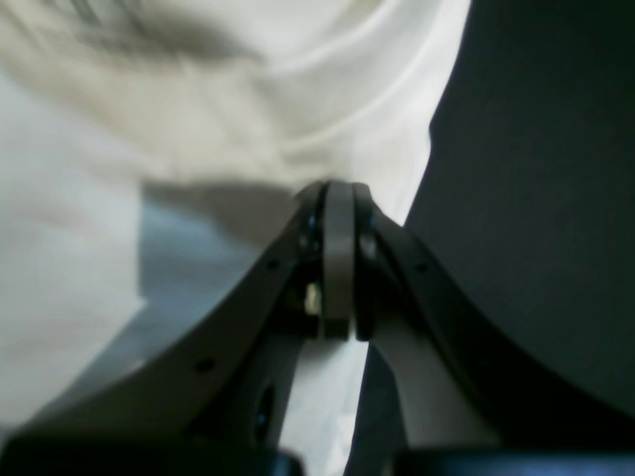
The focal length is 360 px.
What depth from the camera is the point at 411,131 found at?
0.427ft

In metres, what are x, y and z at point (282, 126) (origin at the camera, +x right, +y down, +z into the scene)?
(-0.011, -0.036, 0.119)

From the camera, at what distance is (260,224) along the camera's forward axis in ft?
0.408

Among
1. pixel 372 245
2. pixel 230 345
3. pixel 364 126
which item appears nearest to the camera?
pixel 230 345

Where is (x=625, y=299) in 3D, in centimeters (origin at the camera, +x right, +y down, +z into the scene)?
(14.0, 2.8, 15.4)

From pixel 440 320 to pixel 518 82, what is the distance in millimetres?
111

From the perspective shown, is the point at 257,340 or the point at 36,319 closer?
the point at 257,340

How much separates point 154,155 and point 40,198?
0.039m

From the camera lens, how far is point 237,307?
0.072m

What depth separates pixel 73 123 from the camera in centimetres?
11.6

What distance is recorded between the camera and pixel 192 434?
0.156 ft

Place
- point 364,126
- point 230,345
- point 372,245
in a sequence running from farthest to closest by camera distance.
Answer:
point 364,126
point 372,245
point 230,345

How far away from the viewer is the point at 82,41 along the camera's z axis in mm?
112

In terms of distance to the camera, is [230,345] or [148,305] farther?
[148,305]

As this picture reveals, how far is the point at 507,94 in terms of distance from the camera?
0.130m

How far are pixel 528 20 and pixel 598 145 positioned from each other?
0.187ft

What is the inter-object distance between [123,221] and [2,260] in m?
0.041

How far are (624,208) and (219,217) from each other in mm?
165

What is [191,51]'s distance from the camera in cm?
11.4

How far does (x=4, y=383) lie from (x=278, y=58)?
147 millimetres

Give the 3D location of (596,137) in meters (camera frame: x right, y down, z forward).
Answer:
(0.112, -0.040, 0.137)

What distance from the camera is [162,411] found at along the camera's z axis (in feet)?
0.165

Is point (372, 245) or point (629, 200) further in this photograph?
point (629, 200)
